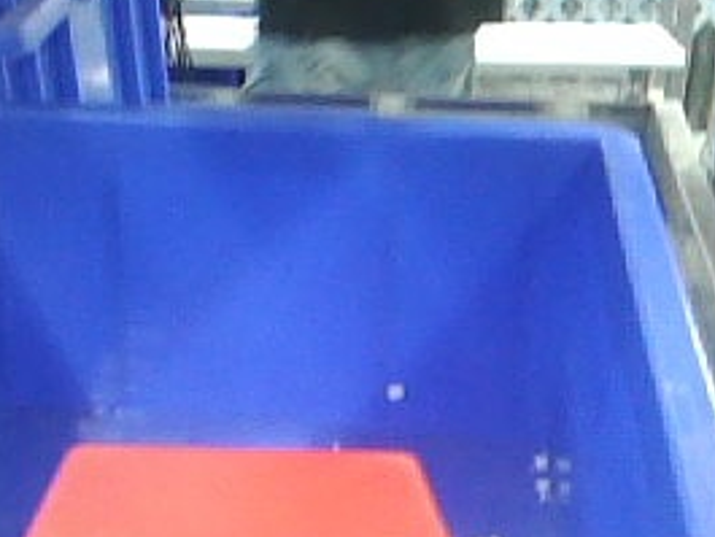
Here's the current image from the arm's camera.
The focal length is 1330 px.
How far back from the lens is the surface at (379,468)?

From where the picture was taken, the surface at (379,468) is about 0.120 m away.

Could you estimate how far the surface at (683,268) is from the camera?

The depth of the surface at (683,268) is 0.884 m.

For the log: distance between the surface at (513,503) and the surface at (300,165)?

The distance from the surface at (513,503) to the surface at (300,165) is 0.191 m.

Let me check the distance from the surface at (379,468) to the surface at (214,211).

The actual distance between the surface at (379,468) and the surface at (214,211) is close to 0.545 m.

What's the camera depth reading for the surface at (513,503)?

The estimated depth of the surface at (513,503) from the camera is 0.647 m.

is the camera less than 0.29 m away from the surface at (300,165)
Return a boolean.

False

